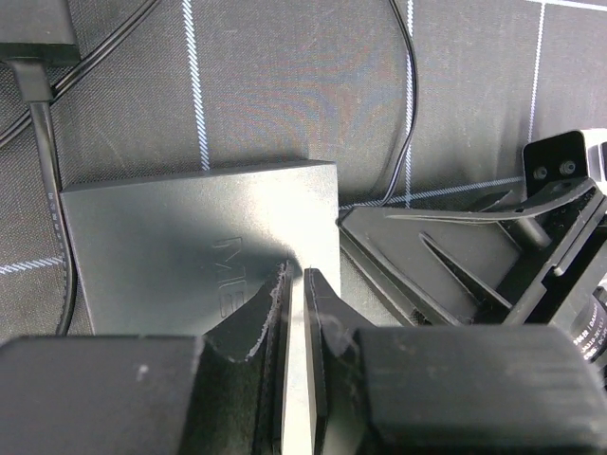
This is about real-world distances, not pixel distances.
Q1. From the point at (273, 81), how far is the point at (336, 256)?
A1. 8.1 cm

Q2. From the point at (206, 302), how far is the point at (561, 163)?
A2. 21.3 cm

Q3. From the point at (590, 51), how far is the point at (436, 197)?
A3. 16.1 cm

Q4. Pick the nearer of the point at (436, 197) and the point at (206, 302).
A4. the point at (206, 302)

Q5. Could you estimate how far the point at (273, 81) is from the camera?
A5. 16.0 cm

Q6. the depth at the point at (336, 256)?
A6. 16.3 cm

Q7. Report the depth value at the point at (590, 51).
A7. 25.3 cm

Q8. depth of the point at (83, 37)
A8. 12.7 cm

